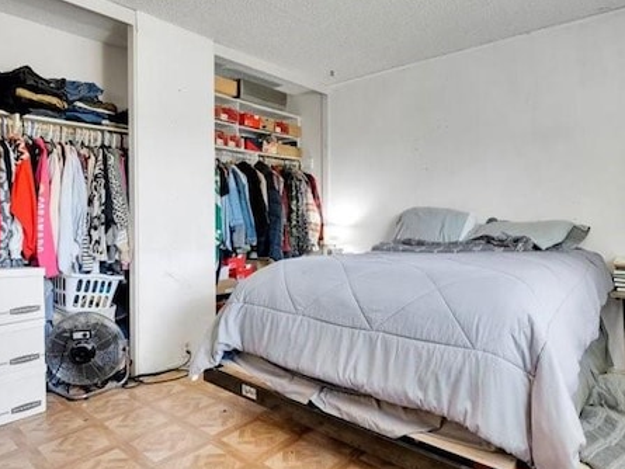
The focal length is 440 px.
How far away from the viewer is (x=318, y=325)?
176 cm

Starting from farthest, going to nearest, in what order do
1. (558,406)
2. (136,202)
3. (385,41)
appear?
(385,41), (136,202), (558,406)

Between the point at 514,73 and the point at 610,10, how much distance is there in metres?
0.66

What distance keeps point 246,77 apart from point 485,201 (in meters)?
2.44

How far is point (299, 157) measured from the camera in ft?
14.7

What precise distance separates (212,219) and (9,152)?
4.23 ft

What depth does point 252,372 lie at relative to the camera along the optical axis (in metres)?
2.03

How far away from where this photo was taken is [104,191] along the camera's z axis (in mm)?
2759

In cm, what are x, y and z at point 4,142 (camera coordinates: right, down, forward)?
(-172, -51, 245)

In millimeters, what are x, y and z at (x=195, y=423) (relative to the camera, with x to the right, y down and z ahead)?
(-576, 934, 2144)

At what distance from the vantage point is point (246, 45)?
11.2ft

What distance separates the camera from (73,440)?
198cm

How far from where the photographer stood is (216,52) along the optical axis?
337 centimetres

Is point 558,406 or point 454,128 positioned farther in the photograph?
point 454,128

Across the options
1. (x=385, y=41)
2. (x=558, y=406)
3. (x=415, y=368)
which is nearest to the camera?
(x=558, y=406)

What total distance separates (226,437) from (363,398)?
28.8 inches

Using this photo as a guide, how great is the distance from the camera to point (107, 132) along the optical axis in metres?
2.96

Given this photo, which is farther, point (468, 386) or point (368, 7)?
point (368, 7)

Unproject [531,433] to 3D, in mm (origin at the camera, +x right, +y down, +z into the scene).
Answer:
(635, 577, 1258)

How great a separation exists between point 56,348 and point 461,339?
217 centimetres

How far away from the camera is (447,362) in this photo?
140 centimetres

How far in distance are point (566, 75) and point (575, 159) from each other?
23.6 inches
